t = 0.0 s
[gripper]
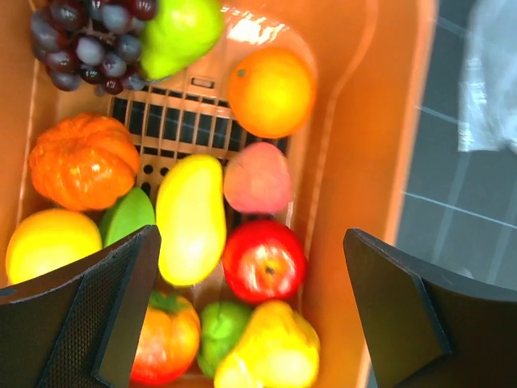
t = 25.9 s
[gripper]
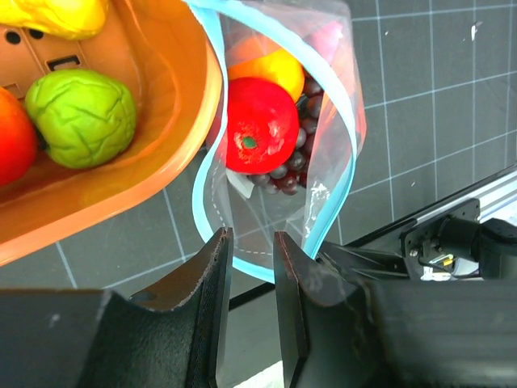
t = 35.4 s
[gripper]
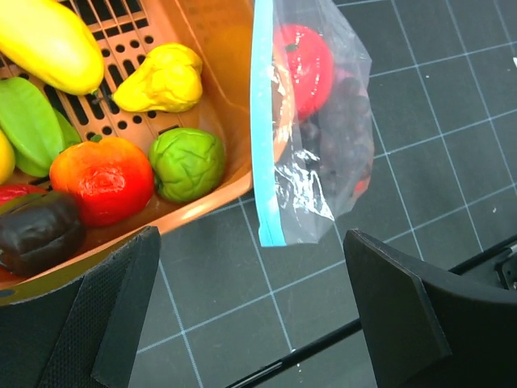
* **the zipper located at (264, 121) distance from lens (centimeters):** 19
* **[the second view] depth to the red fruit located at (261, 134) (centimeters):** 23
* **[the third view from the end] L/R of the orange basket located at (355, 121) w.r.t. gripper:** right
